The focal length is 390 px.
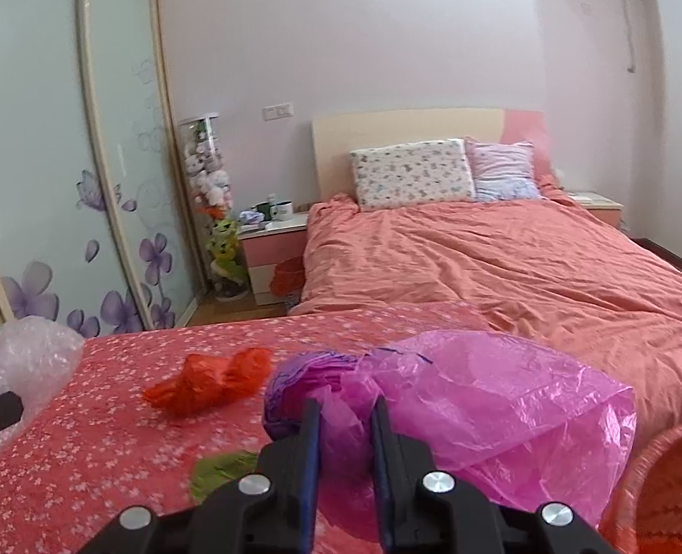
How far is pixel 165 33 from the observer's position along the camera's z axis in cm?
200.8

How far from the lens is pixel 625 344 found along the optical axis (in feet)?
2.403

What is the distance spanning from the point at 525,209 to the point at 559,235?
0.383 m

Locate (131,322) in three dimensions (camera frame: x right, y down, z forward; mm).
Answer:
(-1019, 201, 1690)

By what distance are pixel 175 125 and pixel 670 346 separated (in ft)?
8.835

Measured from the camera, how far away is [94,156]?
1.458 meters

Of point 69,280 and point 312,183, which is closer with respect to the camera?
point 69,280

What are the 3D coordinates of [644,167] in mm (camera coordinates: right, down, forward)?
(2395, -951, 2329)

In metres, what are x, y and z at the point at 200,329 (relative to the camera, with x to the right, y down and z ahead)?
(-0.207, 0.075, 0.546)

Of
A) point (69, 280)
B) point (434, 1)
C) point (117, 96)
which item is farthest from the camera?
point (434, 1)

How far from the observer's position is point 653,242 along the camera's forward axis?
7.829 ft

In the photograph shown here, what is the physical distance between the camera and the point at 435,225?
5.926 ft

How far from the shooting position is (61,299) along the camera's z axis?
3.946 ft

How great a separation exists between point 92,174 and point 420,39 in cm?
199.0

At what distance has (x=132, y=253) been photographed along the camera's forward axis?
1.719 m

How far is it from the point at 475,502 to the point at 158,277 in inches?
85.94

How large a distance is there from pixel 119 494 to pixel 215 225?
2.178m

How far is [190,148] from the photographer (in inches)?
84.55

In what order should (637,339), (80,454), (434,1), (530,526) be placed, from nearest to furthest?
(530,526) → (80,454) → (637,339) → (434,1)

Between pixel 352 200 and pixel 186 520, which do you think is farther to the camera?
pixel 352 200

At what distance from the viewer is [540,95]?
218.6 cm

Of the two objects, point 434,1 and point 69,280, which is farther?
point 434,1

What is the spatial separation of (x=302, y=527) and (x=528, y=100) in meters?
2.776
